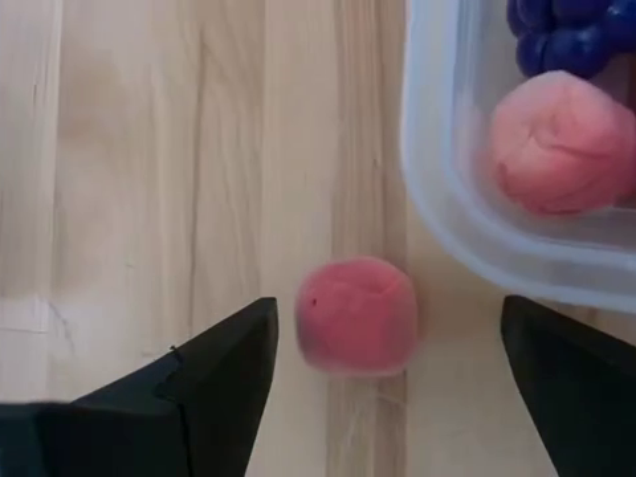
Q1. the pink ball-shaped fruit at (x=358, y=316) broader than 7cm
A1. No.

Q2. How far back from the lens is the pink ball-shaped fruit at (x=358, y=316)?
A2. Approx. 10.2cm.

